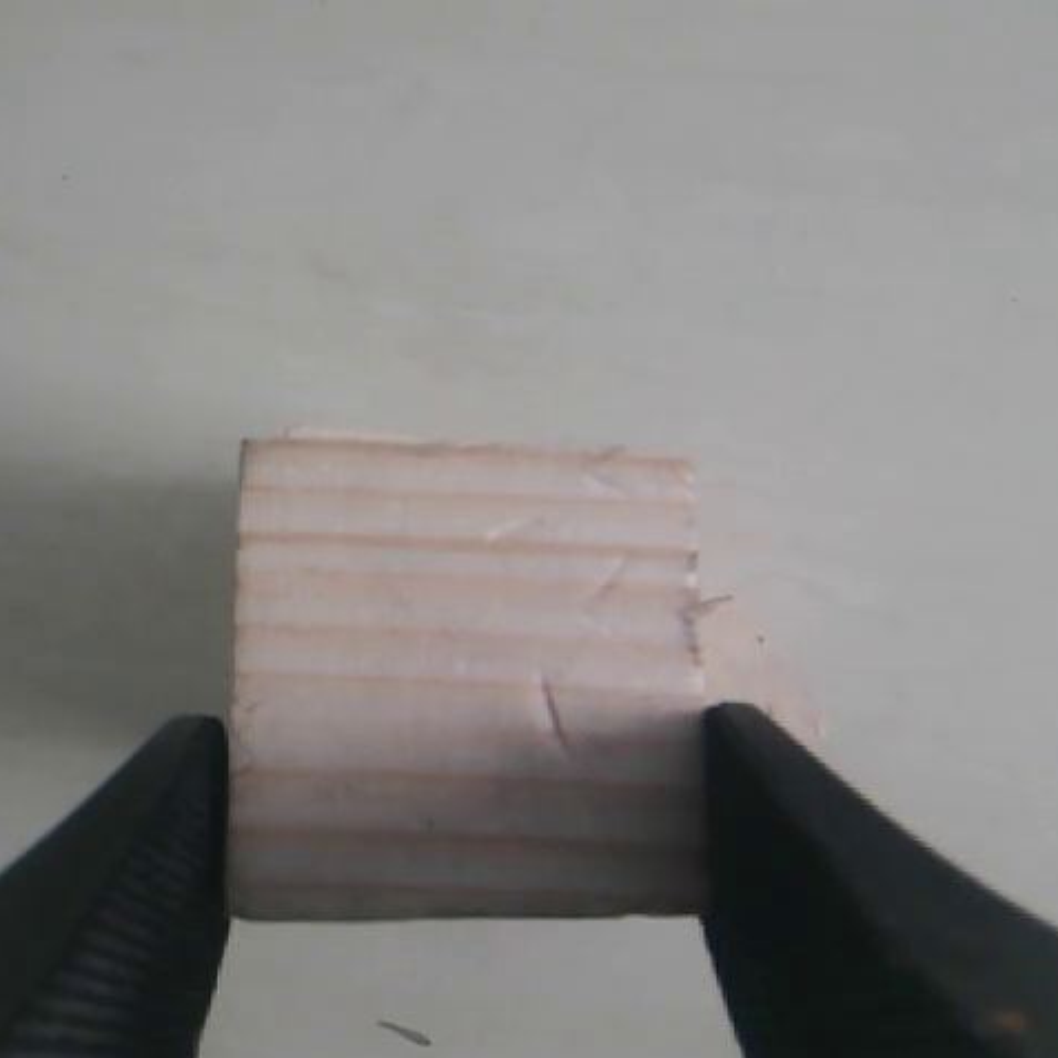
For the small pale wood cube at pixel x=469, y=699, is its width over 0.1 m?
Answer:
Nope
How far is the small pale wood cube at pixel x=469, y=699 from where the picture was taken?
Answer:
Around 10.8 cm
